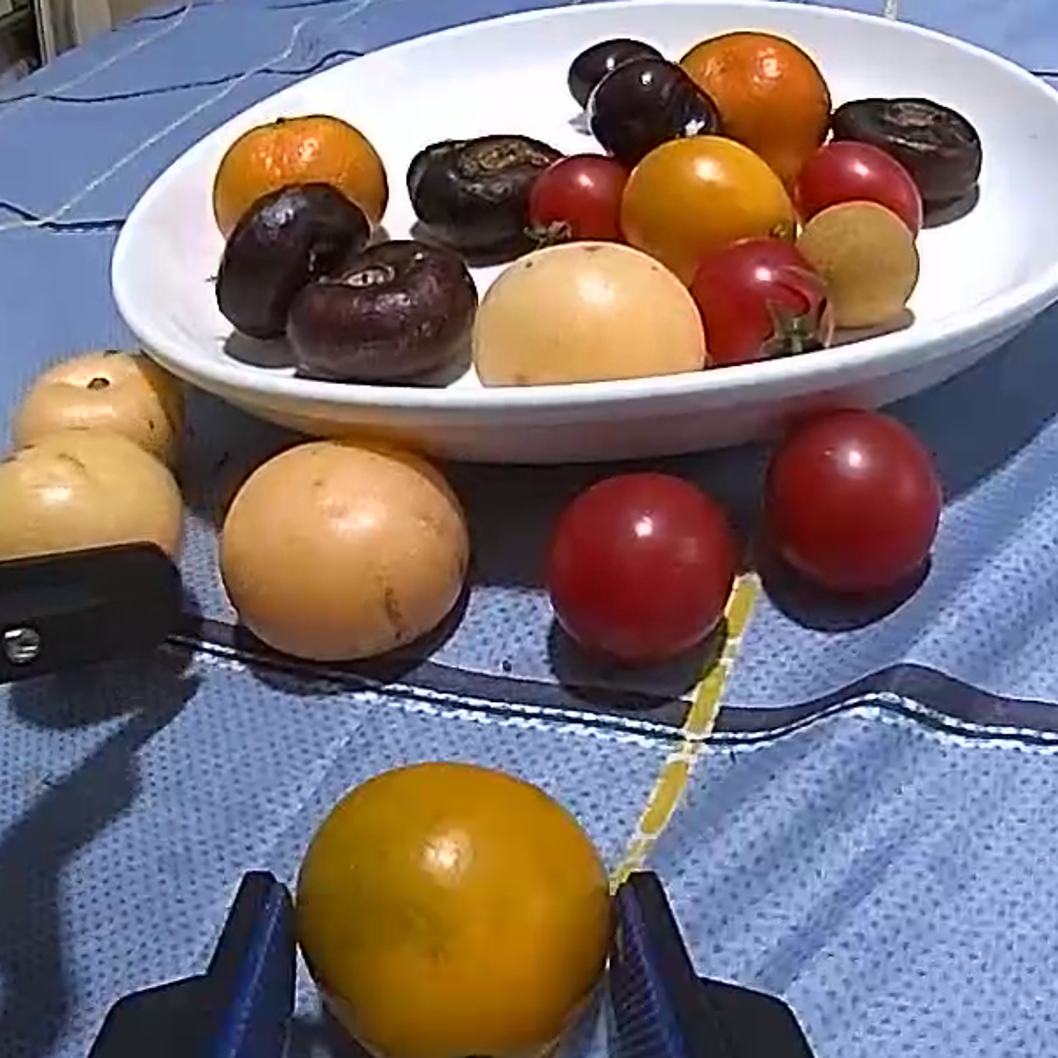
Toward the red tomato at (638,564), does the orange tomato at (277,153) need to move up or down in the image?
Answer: down
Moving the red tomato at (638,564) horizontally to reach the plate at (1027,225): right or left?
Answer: right
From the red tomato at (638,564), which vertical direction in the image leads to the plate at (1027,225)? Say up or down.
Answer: up
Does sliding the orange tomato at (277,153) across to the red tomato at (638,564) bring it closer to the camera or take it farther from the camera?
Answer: closer
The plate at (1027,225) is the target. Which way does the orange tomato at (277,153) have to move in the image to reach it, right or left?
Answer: right
